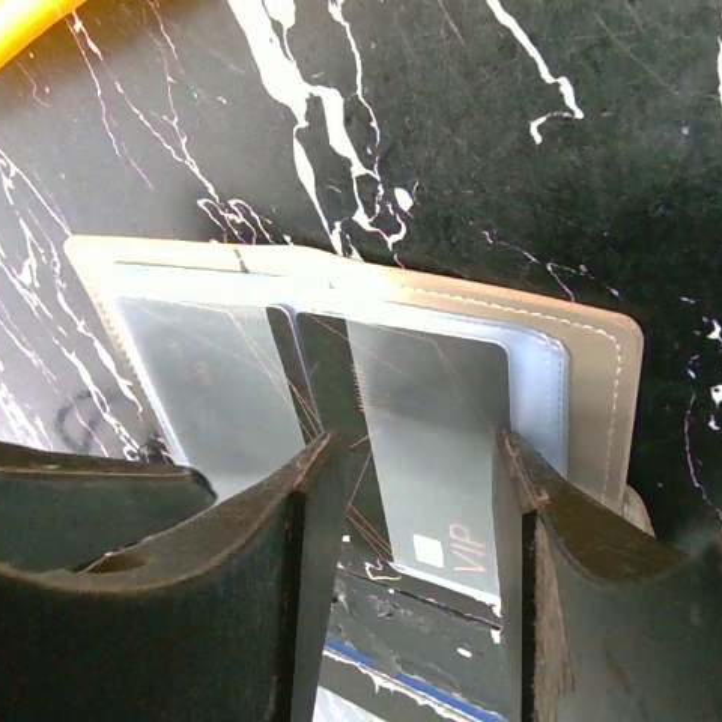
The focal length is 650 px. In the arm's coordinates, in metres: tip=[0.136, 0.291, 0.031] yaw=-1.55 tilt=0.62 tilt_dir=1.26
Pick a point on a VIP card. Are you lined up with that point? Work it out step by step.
VIP card: pixel (436, 406)
Going straight down, the gripper lands at: (448, 412)
Error right in the image ≈ -0.003 m
Error up in the image ≈ 0.000 m
Image right, in the arm's axes = (cos(yaw), sin(yaw)) = (cos(-1.55), sin(-1.55)) = (0.021, -1.000)
Image up, in the arm's axes = (-sin(yaw), cos(yaw)) = (1.000, 0.021)
Move = error right × image right + error up × image up = -0.003 × (0.021, -1.000) + 0.000 × (1.000, 0.021) = (0.000, 0.003) m
New position = tip + move = (0.136, 0.291) + (0.000, 0.003) = (0.136, 0.294) m
Distance to move = √(0.000² + 0.003²) = 0.003 m
Lined up (within 0.02 m)? 0.003 < 0.02, so yes
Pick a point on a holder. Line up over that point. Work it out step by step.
Holder: pixel (587, 370)
Going straight down, the gripper lands at: (448, 412)
Error right in the image ≈ 0.031 m
Error up in the image ≈ 0.024 m
Image right, in the arm's axes = (cos(yaw), sin(yaw)) = (cos(-1.55), sin(-1.55)) = (0.021, -1.000)
Image up, in the arm's axes = (-sin(yaw), cos(yaw)) = (1.000, 0.021)
Move = error right × image right + error up × image up = 0.031 × (0.021, -1.000) + 0.024 × (1.000, 0.021) = (0.025, -0.030) m
New position = tip + move = (0.136, 0.291) + (0.025, -0.030) = (0.161, 0.261) m
Distance to move = √(0.025² + (-0.030)²) = 0.039 m
Lined up before moving (within 0.02 m)? 0.039 ≥ 0.02, so no
